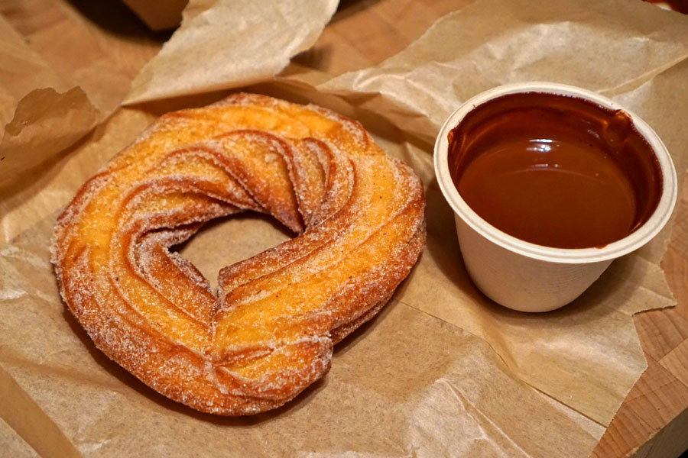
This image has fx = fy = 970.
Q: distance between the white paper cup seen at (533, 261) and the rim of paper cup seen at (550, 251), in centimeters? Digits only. 0.7
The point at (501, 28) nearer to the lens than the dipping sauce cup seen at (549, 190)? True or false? False
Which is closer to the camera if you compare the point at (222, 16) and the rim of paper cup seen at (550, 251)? rim of paper cup seen at (550, 251)
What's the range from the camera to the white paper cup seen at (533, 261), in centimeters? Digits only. 28.1
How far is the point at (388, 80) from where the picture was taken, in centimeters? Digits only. 35.0
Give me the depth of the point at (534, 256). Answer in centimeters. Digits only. 27.8
